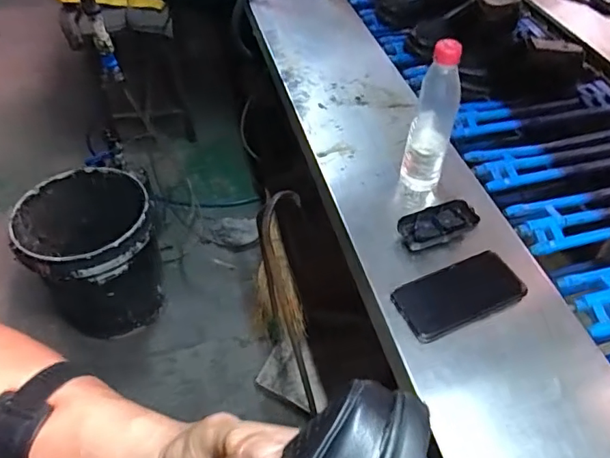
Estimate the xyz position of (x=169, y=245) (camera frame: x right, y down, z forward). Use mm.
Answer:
(-433, 53, 1640)

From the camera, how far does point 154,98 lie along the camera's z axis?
6.330ft

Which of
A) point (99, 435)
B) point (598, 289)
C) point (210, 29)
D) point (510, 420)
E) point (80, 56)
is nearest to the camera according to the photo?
point (99, 435)

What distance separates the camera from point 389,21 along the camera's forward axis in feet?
4.08

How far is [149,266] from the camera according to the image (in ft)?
4.26

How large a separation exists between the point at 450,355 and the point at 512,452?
0.12 meters

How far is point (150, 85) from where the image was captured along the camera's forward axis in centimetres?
189.7

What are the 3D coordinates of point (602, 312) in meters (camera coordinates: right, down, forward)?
(0.404, 0.113, 0.666)

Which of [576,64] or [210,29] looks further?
[210,29]

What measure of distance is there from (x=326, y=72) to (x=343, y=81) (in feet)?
0.16

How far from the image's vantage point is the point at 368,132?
852 millimetres

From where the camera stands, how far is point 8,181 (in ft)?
5.87

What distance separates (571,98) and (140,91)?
1493 mm

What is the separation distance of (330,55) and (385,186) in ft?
1.31

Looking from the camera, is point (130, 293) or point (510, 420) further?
point (130, 293)

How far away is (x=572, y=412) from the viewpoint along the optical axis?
536 millimetres

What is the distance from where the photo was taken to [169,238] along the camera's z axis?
5.395 feet

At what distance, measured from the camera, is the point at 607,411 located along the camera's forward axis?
535mm

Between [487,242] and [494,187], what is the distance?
7.26 inches

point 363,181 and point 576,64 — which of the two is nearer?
point 363,181

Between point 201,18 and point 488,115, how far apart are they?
1.07 meters

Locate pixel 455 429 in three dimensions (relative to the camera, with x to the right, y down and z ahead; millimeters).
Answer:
(160, 214, 531)

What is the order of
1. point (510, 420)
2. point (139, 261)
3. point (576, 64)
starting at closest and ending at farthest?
point (510, 420), point (576, 64), point (139, 261)
